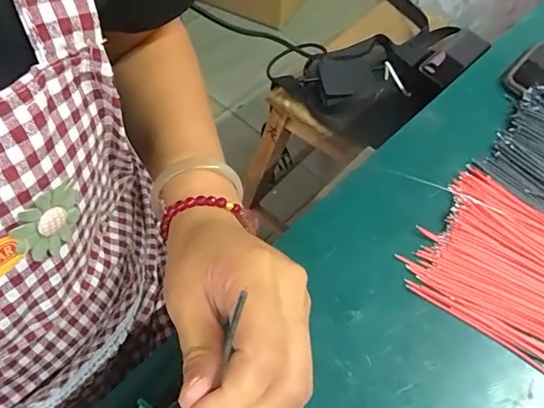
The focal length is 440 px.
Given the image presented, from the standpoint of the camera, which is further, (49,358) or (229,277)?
(49,358)

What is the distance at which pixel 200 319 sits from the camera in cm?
19.0

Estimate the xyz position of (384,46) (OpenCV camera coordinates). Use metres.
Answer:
(0.177, -0.250, 0.716)

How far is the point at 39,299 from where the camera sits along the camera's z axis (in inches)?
8.61

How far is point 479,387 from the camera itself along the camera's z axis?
0.27 metres

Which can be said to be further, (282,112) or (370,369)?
(282,112)

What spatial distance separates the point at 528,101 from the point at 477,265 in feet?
0.57

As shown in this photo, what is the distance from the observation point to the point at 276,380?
166 millimetres

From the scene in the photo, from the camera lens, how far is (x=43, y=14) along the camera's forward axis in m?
0.17

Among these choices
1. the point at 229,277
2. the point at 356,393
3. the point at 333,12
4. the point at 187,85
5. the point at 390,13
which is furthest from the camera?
the point at 333,12

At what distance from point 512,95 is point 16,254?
411 mm

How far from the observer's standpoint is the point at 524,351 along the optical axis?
0.29 meters

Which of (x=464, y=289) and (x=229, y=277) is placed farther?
(x=464, y=289)

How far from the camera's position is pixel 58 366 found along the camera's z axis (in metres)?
0.29

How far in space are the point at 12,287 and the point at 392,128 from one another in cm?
57.2

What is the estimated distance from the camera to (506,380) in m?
0.28

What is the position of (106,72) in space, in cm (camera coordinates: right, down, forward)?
(-7.6, -6.0, 19.9)

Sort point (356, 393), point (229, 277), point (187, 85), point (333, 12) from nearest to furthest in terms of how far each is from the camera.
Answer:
point (229, 277) < point (356, 393) < point (187, 85) < point (333, 12)

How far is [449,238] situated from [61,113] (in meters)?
0.26

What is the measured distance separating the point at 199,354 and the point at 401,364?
15.4 centimetres

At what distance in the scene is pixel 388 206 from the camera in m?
0.33

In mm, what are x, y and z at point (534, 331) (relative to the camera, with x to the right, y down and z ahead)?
(170, 83, 293)
